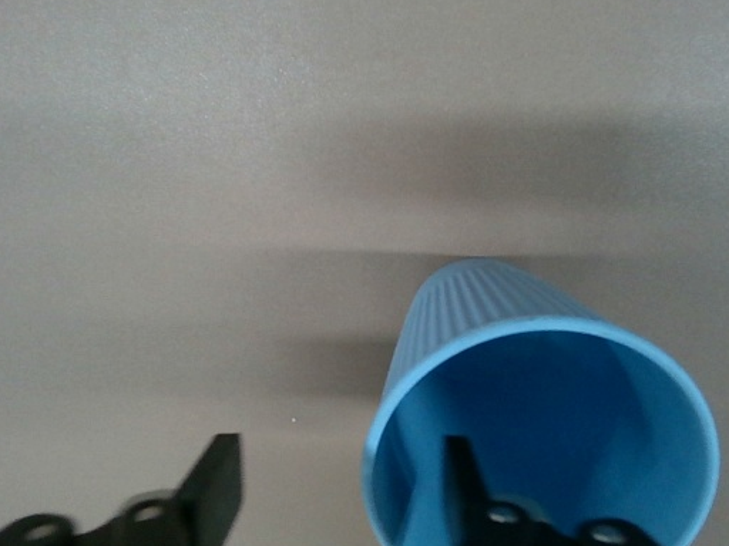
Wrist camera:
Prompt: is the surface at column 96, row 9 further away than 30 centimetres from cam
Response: No.

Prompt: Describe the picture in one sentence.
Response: A blue ribbed cup lies on its side on a plain greyish surface, with two black gripper fingers at the bottom edge and one of them reaching into the cup's opening.

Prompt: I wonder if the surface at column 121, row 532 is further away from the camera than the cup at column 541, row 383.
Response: No.

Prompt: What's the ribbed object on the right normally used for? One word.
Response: Drinking

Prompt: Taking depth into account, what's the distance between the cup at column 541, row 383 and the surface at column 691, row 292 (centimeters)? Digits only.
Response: 7.0

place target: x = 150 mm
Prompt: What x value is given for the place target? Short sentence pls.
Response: The place target's x is 150 mm.

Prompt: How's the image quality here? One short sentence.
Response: It's a bit soft and grainy, with dim lighting and blurry shadows.

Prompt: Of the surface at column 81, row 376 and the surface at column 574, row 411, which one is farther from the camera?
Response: surface at column 81, row 376

